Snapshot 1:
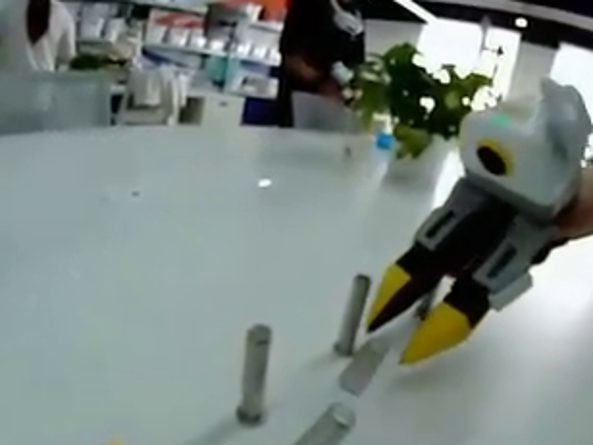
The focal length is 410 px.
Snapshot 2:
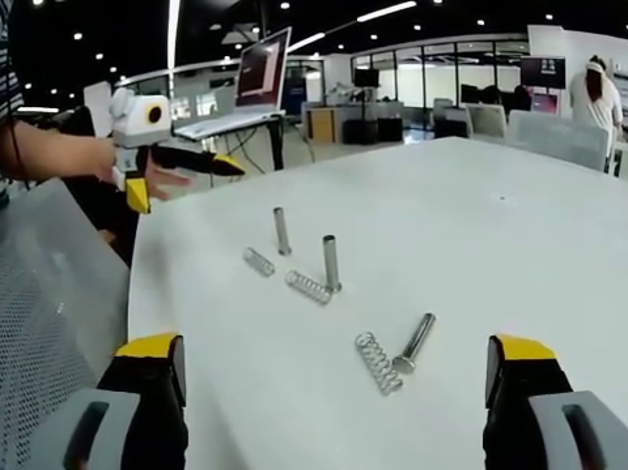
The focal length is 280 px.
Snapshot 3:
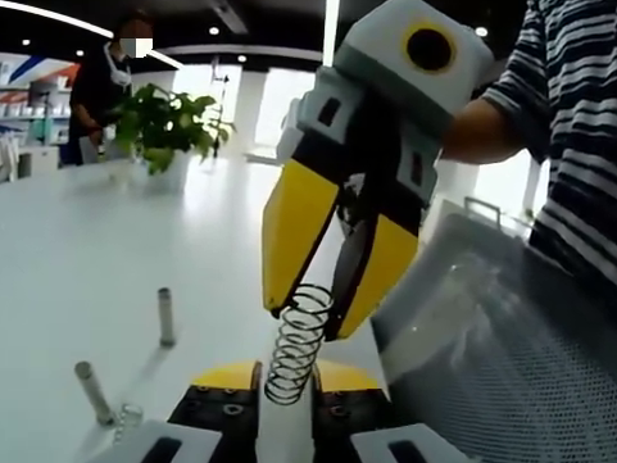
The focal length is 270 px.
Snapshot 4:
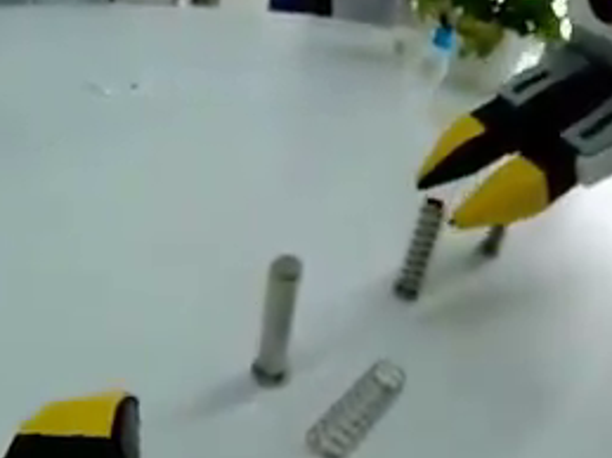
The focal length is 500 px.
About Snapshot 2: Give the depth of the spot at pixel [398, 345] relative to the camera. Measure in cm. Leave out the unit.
20
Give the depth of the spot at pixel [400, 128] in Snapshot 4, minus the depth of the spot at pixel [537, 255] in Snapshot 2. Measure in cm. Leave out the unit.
29
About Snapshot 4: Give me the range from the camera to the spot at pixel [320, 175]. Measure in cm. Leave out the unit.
40
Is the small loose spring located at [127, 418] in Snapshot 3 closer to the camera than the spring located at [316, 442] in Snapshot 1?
yep
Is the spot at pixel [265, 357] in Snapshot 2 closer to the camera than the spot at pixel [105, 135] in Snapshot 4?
yep
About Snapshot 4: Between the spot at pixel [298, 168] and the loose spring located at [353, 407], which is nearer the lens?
loose spring located at [353, 407]
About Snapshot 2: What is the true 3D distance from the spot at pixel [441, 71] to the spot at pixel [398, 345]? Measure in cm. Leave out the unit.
579
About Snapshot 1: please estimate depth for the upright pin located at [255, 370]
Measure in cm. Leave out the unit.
19
